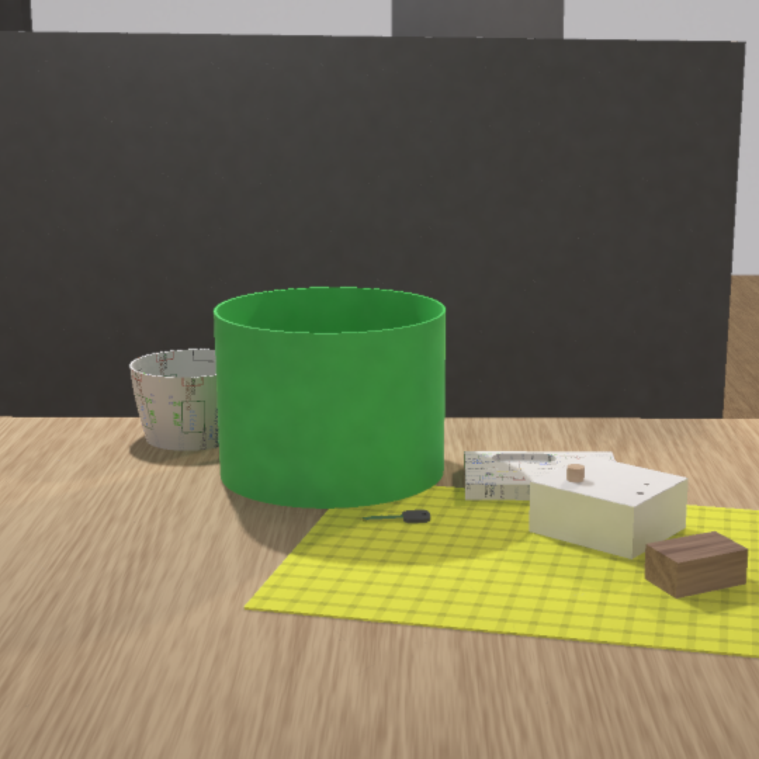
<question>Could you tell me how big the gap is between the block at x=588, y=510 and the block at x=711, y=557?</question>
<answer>~1.3 inches.</answer>
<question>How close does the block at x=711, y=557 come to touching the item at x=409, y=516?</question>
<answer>~7.1 inches.</answer>
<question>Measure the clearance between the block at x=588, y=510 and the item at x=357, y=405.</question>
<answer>~4.5 inches.</answer>
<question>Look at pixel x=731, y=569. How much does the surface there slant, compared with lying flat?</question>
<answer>~90 deg.</answer>
